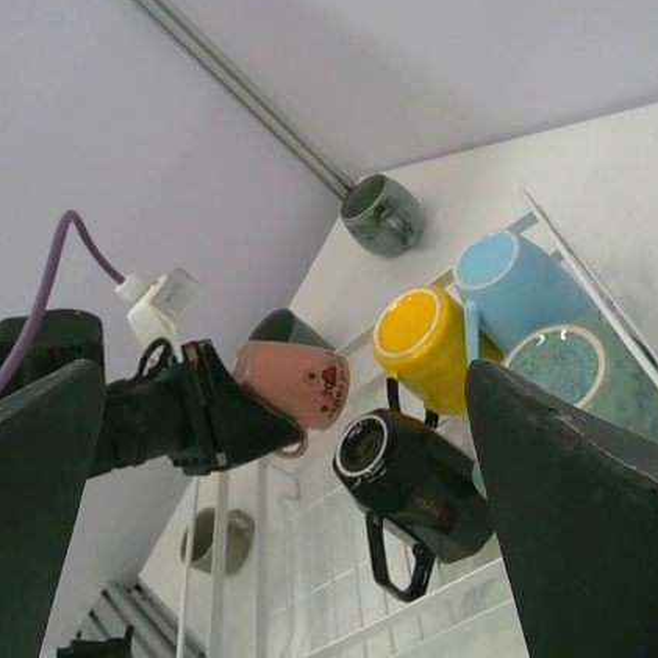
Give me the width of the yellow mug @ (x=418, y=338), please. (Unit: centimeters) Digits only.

7.5

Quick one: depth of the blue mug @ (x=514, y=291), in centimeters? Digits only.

44.3

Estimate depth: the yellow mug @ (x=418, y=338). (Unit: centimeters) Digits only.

49.4

